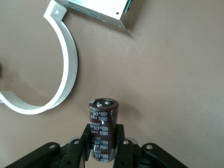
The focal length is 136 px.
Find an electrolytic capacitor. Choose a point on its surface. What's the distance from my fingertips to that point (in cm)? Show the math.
Where the fingertips would meet: at (104, 136), depth ≈ 16.4 cm
Electrolytic capacitor: at (103, 127), depth ≈ 12.9 cm
Forward = object depth − fingertip depth = 12.9 − 16.4 = -3.5 cm
Right of the fingertips ≈ 0.1 cm
Down from the fingertips ≈ -2.2 cm
Distance = √(forward² + right² + down²) = √((-3.5)² + 0.1² + (-2.2)²) = 4.1 cm
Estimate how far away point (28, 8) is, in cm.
21.5
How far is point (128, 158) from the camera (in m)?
0.090
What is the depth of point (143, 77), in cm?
17.7
